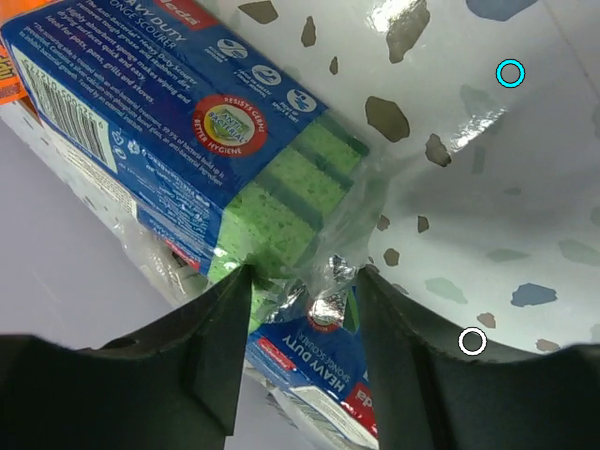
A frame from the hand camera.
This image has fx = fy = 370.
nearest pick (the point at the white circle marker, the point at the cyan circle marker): the point at the white circle marker
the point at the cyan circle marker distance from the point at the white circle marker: 2.8 inches
